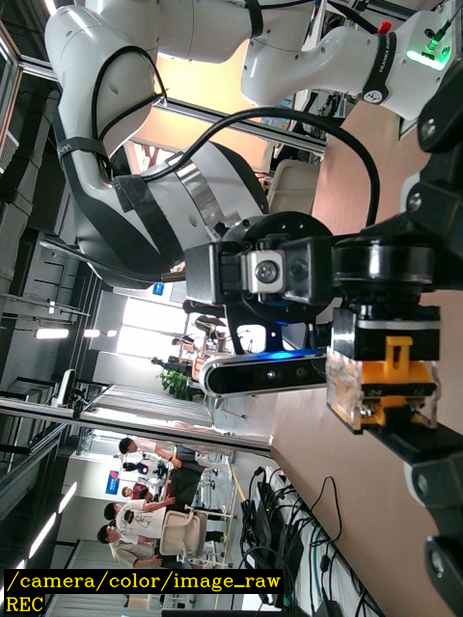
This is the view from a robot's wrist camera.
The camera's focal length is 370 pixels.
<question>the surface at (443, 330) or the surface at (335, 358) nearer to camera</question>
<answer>The surface at (335, 358).</answer>
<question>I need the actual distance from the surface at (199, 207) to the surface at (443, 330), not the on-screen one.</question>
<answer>Roughly 47.9 centimeters.</answer>
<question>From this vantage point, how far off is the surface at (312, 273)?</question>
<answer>Roughly 13.8 centimeters.</answer>
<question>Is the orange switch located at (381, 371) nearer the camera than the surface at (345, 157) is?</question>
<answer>Yep.</answer>
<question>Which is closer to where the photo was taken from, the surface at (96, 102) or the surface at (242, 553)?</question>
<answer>The surface at (96, 102).</answer>
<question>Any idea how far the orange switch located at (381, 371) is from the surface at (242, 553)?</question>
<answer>Roughly 135.0 centimeters.</answer>
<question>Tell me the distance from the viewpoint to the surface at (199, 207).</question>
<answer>Roughly 33.8 centimeters.</answer>
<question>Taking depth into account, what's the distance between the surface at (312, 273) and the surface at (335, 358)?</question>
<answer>Roughly 3.4 centimeters.</answer>
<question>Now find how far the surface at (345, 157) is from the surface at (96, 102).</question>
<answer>Roughly 102.6 centimeters.</answer>
